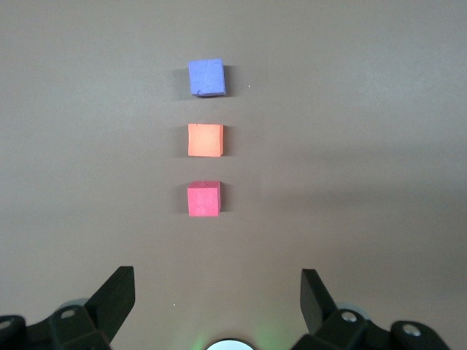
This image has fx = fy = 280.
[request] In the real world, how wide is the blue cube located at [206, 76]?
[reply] About 0.061 metres.
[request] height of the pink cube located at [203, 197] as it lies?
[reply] About 0.058 metres.
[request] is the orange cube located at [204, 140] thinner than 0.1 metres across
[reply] Yes.
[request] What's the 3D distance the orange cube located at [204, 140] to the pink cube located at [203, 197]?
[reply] About 0.113 metres.
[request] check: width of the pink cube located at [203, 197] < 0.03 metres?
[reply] No.
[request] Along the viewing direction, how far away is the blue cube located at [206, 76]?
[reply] About 0.516 metres.
